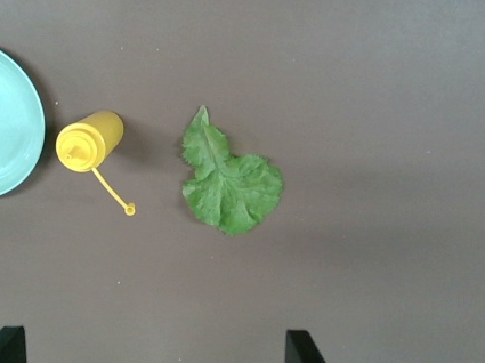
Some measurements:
**Question:** Compute the lateral displacement of the yellow squeeze bottle from the center of the fingertips. I need it in cm. Tell me briefly.
**Answer:** About 7.9 centimetres to the left, I think.

**Question:** in gripper-cam coordinates, is the yellow squeeze bottle an up move or a down move? Tell me briefly.
**Answer:** Looks like up.

**Question:** gripper has to go left to reach the green lettuce leaf?
**Answer:** No.

